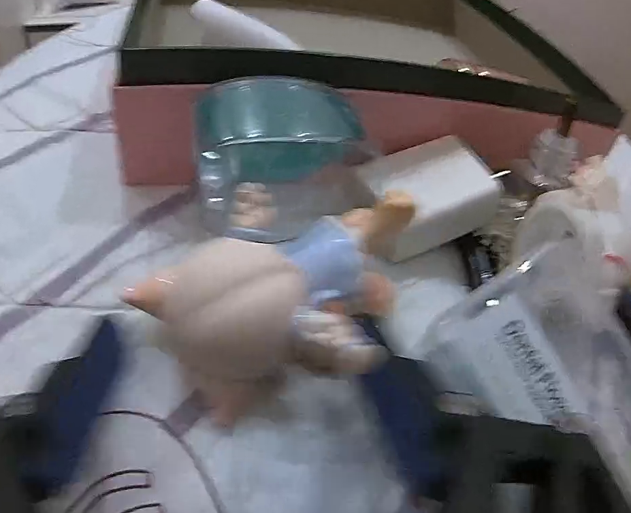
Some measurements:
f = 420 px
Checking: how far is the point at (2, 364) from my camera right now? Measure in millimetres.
Its depth is about 95 millimetres.

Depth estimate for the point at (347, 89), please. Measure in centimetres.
I'd say 14.6 centimetres.

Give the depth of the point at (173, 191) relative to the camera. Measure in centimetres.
I'd say 15.7 centimetres.

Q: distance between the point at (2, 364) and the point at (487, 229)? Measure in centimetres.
approx 18.4 centimetres

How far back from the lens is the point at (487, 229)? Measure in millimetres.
Estimated at 168 millimetres.

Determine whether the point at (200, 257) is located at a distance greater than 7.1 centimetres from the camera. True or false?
true

